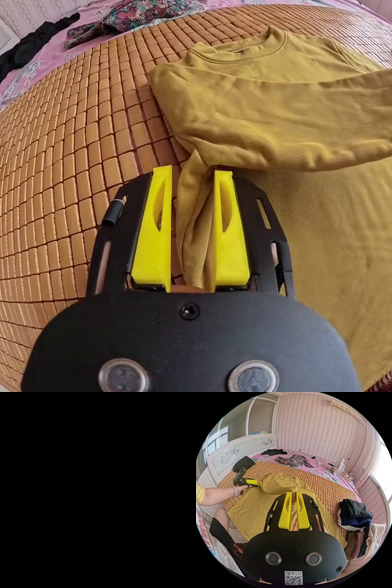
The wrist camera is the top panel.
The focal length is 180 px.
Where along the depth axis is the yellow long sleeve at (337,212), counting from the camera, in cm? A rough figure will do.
15
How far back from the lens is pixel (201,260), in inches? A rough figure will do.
6
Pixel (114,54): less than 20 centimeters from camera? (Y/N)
N.
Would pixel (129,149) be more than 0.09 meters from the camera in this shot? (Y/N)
Y.
